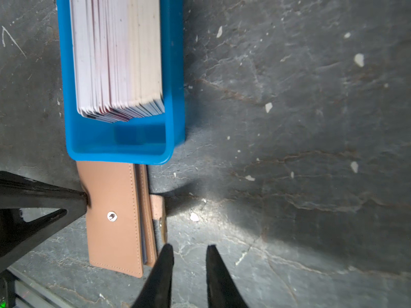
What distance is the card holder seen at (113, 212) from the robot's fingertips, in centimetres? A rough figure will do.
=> 10 centimeters
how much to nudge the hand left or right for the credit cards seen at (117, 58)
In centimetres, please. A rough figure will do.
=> 4 centimeters left
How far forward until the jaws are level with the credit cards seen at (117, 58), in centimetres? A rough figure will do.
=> 5 centimeters
